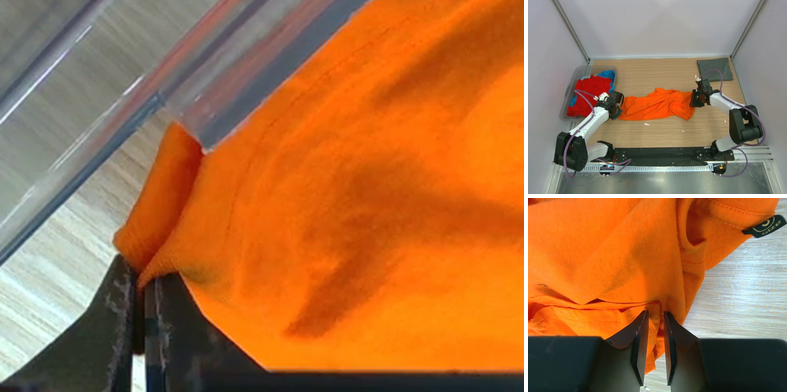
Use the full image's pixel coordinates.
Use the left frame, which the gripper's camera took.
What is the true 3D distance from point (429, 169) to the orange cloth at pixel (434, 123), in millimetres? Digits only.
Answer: 12
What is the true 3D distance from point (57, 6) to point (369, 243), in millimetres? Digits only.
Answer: 102
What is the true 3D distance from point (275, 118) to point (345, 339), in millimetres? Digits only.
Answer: 64
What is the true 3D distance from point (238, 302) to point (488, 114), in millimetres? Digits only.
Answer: 80
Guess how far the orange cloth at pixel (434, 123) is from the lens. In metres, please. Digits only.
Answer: 0.182
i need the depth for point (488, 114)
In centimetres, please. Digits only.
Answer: 18.1
